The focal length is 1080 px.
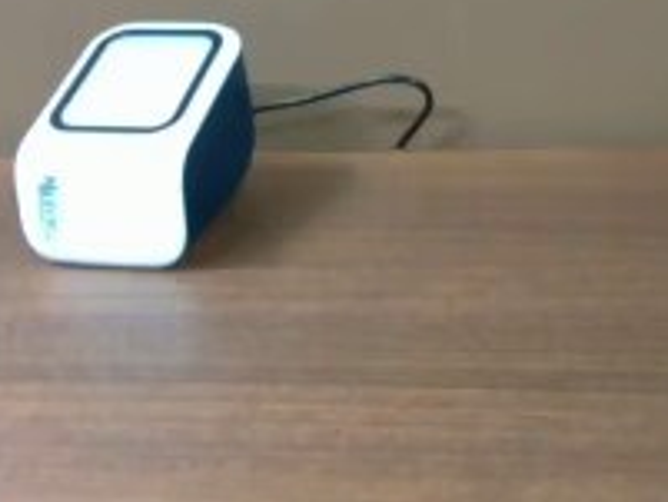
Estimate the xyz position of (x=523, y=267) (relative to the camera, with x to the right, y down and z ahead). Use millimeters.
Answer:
(91, 8, 508)

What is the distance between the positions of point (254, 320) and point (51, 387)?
87 mm

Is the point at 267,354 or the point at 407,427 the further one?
the point at 267,354

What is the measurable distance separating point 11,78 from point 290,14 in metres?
0.185

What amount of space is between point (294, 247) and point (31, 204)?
12.7cm

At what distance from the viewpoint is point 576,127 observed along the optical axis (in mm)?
634

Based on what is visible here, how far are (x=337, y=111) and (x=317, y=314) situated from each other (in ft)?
0.665

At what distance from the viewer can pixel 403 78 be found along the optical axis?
25.41 inches

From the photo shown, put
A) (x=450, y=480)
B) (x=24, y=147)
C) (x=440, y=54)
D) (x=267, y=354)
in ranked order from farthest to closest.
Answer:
(x=440, y=54) → (x=24, y=147) → (x=267, y=354) → (x=450, y=480)

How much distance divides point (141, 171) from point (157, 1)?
169 millimetres

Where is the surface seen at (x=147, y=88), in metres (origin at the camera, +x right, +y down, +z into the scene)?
(-0.091, -0.083, 0.568)

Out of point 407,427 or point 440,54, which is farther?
point 440,54

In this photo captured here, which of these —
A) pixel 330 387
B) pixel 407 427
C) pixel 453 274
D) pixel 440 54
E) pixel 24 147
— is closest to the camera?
pixel 407 427

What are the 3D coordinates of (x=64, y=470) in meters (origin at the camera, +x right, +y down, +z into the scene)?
(-0.096, 0.080, 0.429)

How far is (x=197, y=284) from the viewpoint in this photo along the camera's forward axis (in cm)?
54.0

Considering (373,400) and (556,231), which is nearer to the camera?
(373,400)

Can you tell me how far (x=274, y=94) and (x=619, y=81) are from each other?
210mm

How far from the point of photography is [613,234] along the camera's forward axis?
52.5 centimetres

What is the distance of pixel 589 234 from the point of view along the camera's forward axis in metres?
0.528

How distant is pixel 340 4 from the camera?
633mm

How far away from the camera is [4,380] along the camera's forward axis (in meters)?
0.488

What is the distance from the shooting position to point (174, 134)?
0.536 meters

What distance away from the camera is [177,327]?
0.505 m
